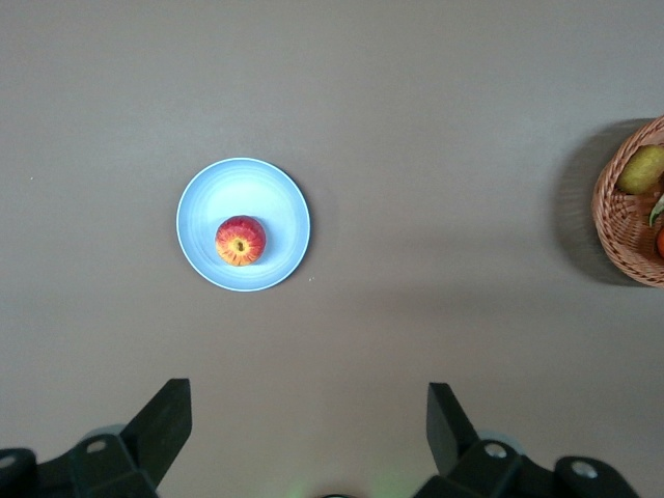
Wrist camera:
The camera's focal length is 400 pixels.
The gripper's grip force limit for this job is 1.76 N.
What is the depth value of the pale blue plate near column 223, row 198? 608 mm
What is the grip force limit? The grip force limit is 1.76 N.
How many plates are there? There is one plate.
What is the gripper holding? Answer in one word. Nothing
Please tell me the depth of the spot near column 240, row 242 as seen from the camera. 560 mm
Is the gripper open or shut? The gripper is open, with its two fingers well apart.
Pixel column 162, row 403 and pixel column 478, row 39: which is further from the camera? pixel column 478, row 39
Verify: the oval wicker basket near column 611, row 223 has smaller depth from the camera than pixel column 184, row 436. nope
